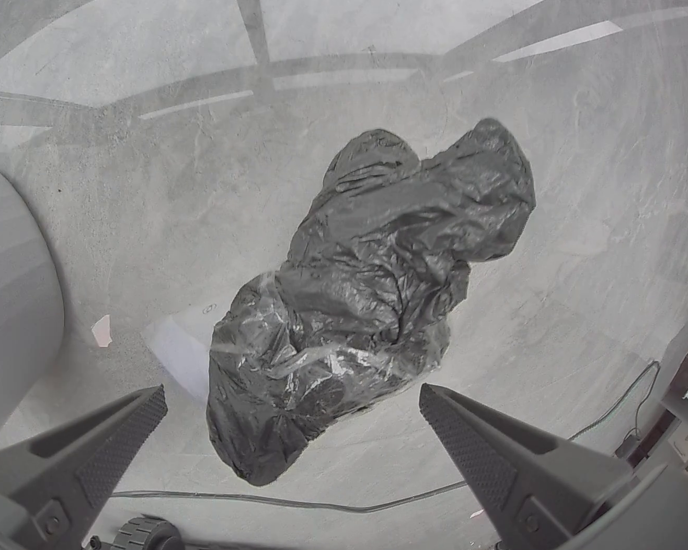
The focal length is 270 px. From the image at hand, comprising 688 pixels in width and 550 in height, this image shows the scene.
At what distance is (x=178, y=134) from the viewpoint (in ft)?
0.357

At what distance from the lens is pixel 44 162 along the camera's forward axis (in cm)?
9.0

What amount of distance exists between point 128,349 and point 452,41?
0.930 feet

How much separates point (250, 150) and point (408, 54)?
98 mm

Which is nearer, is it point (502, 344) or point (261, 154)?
point (261, 154)

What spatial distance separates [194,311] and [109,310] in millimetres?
64

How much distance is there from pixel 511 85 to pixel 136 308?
0.899 feet

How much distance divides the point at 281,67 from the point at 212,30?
4.1 centimetres

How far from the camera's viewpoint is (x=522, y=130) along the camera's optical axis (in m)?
0.146

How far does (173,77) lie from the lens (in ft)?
0.316

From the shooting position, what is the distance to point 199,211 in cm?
12.8

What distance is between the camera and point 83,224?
11.2cm

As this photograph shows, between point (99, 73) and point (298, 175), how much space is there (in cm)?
12.7

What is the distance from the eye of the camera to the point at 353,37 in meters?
0.108

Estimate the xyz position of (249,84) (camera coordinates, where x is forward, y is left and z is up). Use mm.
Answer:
(107, 42, 93)

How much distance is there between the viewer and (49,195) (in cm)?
9.8

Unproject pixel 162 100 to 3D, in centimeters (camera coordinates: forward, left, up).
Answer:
(10.0, 8.8, 8.9)

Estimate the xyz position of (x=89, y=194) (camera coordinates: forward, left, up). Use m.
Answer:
(0.107, 0.143, 0.045)

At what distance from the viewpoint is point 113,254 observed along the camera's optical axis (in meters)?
0.124

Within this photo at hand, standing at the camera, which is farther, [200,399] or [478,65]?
[200,399]

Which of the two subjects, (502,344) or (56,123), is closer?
(56,123)
